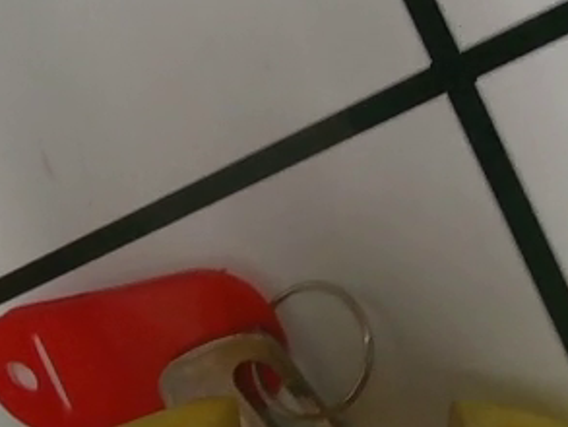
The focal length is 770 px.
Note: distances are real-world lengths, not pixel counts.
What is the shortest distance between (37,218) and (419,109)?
0.198 ft

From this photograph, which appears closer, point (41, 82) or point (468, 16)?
point (468, 16)

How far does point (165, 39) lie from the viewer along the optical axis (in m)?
0.105

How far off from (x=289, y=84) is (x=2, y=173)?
4.9 cm

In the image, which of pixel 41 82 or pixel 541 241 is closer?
pixel 541 241

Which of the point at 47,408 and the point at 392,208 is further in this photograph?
the point at 47,408

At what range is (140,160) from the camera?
0.110 m

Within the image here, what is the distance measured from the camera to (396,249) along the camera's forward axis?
0.099 metres

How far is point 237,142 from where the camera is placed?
10.4 cm

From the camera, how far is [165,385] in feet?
0.363

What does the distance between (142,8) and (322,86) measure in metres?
0.028

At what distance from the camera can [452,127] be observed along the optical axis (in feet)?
0.306

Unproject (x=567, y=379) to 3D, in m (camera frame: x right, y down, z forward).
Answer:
(0.035, 0.020, 0.094)

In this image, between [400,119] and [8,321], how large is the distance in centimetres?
6.8

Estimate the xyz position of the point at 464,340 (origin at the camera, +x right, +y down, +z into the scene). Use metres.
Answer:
(0.023, 0.016, 0.098)

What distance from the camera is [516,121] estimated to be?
9.0 centimetres

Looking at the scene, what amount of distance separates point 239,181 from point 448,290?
31 mm

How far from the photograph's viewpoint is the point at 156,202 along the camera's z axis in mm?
110

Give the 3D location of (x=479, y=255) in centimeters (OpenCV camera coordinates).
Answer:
(2.4, 0.5, 9.5)

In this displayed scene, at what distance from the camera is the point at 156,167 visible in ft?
0.359
